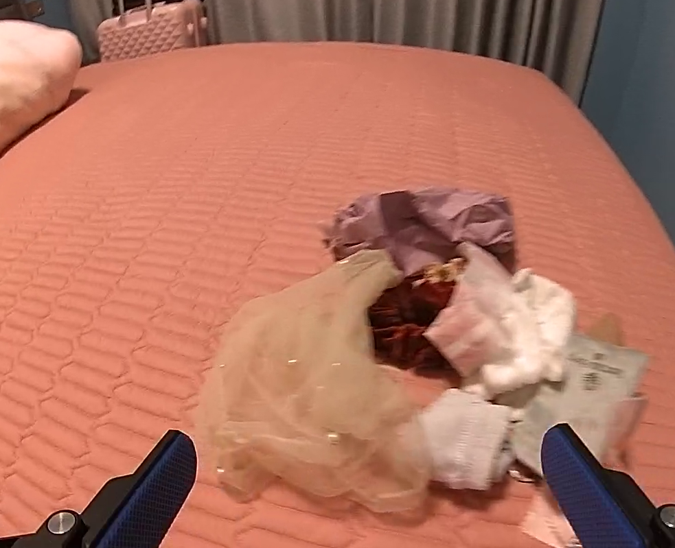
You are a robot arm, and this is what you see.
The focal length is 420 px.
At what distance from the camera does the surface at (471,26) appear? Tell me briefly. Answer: Somewhere near 52.7 inches.
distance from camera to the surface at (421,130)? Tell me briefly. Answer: About 24.2 inches.
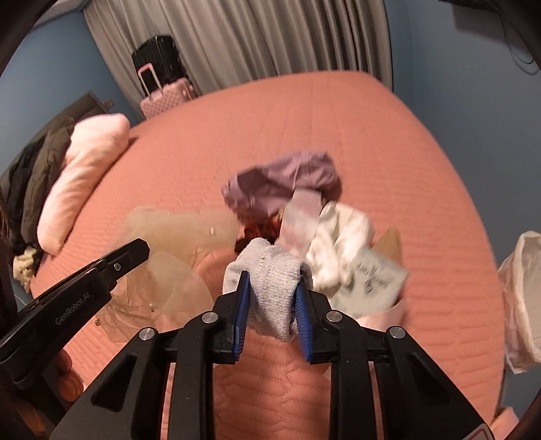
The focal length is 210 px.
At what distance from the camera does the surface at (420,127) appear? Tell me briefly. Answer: Somewhere near 15.5 inches.
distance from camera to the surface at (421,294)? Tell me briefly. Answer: About 7.4 inches.
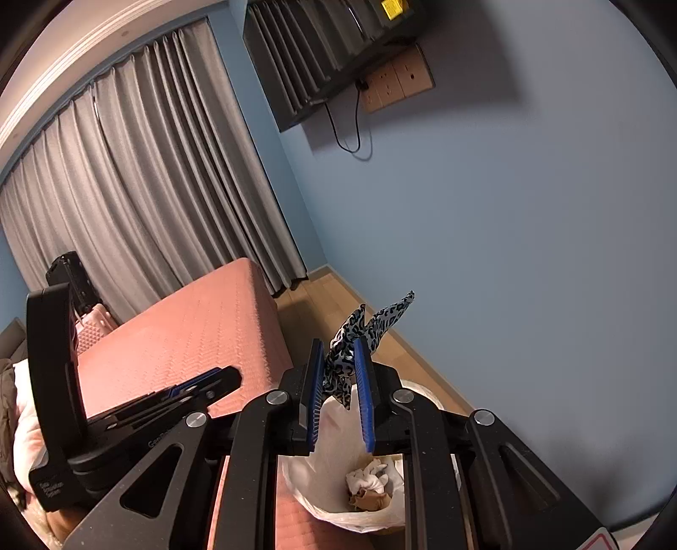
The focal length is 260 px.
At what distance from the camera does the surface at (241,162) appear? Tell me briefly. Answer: Somewhere near 60.4 inches.
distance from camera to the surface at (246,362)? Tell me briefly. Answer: About 23.1 inches.
